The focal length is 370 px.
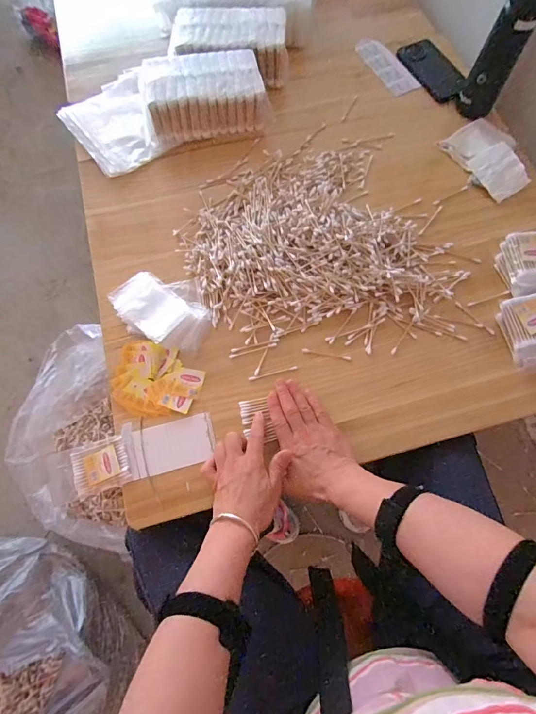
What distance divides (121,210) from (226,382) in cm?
34.6

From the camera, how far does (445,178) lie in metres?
0.596

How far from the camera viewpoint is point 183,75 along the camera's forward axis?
0.599 metres

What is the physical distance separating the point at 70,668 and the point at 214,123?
38.31 inches

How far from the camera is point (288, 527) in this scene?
2.589 ft

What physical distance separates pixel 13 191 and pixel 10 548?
106.0 cm

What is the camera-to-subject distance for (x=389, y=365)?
505 mm

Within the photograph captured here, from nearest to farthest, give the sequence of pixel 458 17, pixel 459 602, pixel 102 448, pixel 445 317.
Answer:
1. pixel 459 602
2. pixel 102 448
3. pixel 445 317
4. pixel 458 17

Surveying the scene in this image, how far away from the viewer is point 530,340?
1.503ft

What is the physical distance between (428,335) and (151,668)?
47.2cm

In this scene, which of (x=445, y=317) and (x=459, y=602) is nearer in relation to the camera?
(x=459, y=602)

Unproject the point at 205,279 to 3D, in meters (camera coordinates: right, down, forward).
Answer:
(-0.091, -0.113, 0.541)

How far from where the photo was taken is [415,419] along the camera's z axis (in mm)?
487

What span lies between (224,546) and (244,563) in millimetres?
25

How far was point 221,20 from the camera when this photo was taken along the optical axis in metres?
0.637

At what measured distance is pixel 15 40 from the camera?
139.6 centimetres

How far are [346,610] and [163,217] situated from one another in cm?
64.0

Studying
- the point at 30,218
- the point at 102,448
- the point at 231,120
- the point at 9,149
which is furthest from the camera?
the point at 9,149

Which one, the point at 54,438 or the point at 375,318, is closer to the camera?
the point at 375,318

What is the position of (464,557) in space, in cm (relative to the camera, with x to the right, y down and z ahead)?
(15.9, 16.2, 30.0)

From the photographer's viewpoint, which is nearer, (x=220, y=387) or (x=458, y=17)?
(x=220, y=387)

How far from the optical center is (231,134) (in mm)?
646

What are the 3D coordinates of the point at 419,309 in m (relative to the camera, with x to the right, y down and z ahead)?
(0.213, -0.067, 0.522)
